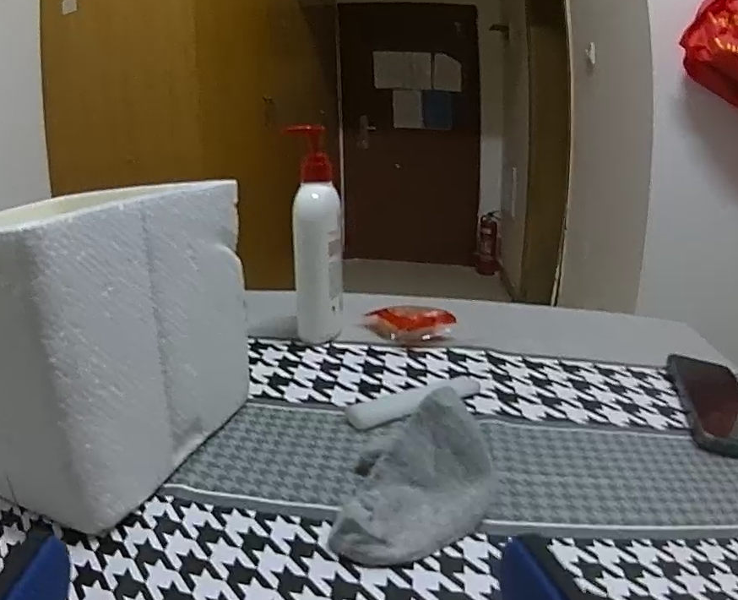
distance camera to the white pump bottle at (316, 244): 455 millimetres
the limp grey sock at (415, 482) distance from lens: 269 millimetres
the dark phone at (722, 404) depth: 365 millimetres
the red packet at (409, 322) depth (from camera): 483 millimetres
